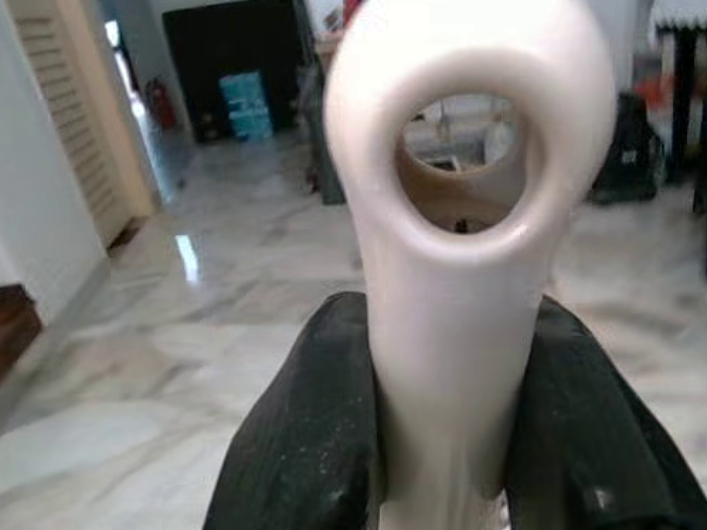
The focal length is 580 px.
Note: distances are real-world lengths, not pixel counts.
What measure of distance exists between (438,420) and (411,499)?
0.054 ft

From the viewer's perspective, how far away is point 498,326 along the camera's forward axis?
6.3cm

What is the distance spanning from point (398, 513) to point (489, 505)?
14mm

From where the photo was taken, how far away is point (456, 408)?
0.068 metres

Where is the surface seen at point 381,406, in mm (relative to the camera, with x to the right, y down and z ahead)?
(4, 18, 71)

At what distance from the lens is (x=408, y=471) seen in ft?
0.246

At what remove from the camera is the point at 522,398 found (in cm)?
7.3

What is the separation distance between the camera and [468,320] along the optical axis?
6.2 centimetres

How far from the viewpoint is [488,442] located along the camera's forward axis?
0.074 meters

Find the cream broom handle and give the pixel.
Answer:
(451, 226)

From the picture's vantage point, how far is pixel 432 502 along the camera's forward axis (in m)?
0.078

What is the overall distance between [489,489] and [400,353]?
0.030 metres

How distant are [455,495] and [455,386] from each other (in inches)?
0.85

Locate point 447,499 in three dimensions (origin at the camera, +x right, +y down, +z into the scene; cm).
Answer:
(1.3, 3.3, 7.8)

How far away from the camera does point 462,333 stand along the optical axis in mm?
63
